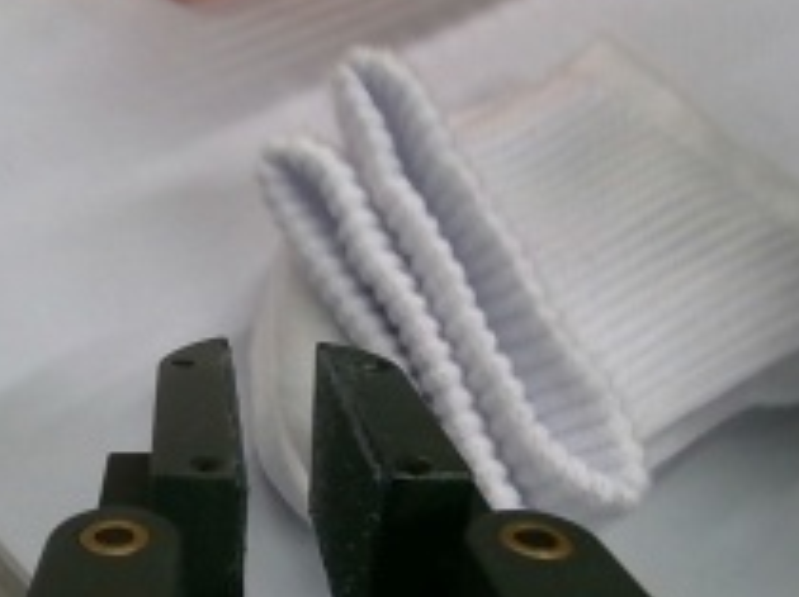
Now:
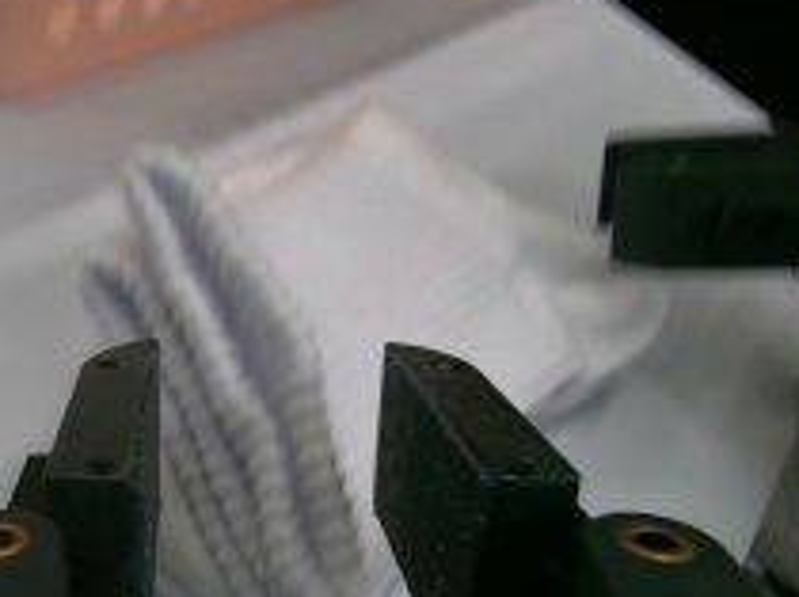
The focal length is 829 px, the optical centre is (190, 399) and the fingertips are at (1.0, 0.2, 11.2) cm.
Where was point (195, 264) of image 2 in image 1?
[404, 170]
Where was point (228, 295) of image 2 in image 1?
[436, 204]
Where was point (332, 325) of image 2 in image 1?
[549, 249]
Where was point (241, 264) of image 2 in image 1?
[454, 173]
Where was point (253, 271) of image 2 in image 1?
[465, 182]
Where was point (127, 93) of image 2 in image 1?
out of view
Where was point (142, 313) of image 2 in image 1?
[342, 220]
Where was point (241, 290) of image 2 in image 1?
[452, 200]
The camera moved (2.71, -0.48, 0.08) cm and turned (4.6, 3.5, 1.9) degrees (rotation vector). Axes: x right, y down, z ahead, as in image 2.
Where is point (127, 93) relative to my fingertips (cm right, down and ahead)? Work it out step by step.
Match in image 1: out of view, so can't triangulate
Depth ~ 21.2 cm
Right of the camera = (x - centre x) * depth / focal length = (127 - 190) * 21.2 / 829 = -1.6 cm
Down from the camera = (y - centre y) * depth / focal length = (93 - 399) * 21.2 / 829 = -7.8 cm
From the fingertips = (right, down, depth) - fingertips = (-1.6, -7.8, 21.2) - (1.0, 0.2, 11.2) = (-2.6, -8.0, 10.0) cm
Is that point where the fingertips would close? no
